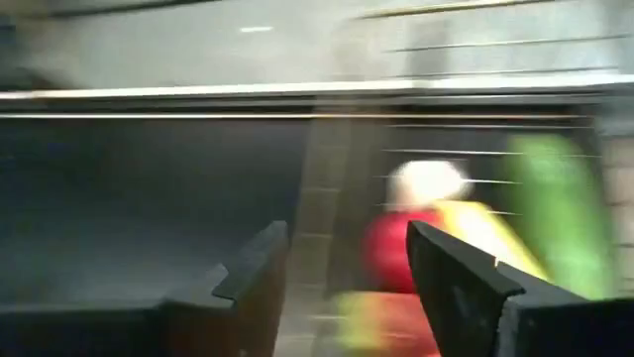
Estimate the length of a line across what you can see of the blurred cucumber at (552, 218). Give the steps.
Real span ≈ 6.9 cm
Endpoints: (522, 228), (601, 204)
Span in the image = √((601 − 522)² + (228 − 204)²) = 83 px
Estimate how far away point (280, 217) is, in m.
0.34
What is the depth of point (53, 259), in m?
0.40
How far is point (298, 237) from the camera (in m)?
0.33
